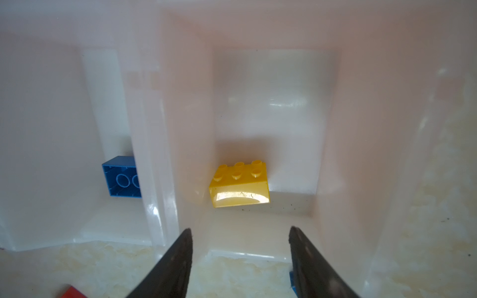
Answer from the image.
1. From the camera's view, which of the two is not the rightmost: the yellow brick seen at [238, 184] or the blue brick seen at [121, 177]?
the blue brick
2. To switch this shot from landscape to portrait, suppose you rotate it a quarter turn to the left, counterclockwise. Would the blue brick seen at [121, 177] then sit above or below the yellow brick seen at [238, 184]?
below
